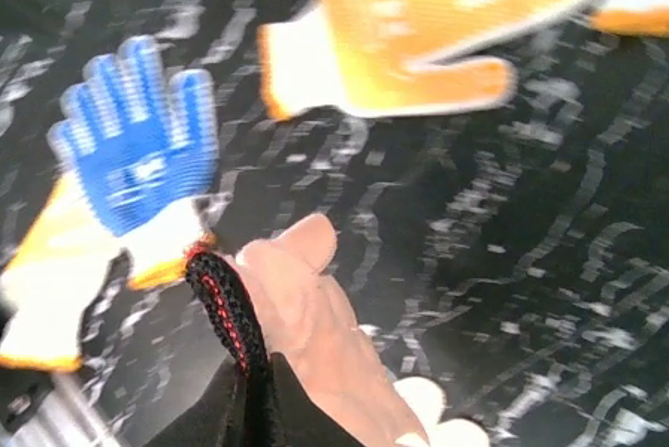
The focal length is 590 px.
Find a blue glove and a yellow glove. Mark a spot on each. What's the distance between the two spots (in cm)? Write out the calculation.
Blue glove: pixel (139, 148), depth ≈ 48.6 cm
Yellow glove: pixel (362, 51), depth ≈ 39.2 cm
Difference across the image ≈ 17.5 cm
Depth difference = 48.6 - 39.2 = 9.4 cm
Total distance = sqrt(difference across the image^2 + depth difference^2) = sqrt(17.5^2 + 9.4^2) = 19.9 cm
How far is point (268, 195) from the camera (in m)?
0.435
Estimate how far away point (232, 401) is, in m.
0.106
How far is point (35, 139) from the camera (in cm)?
55.9
